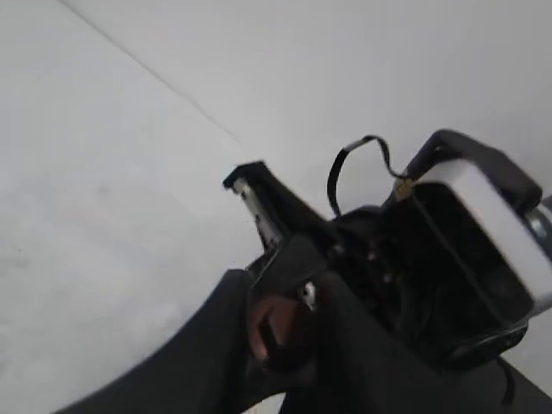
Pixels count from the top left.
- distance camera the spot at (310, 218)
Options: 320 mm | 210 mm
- 210 mm
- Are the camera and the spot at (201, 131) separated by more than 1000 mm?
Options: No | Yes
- No
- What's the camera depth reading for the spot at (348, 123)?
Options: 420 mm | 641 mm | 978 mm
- 641 mm
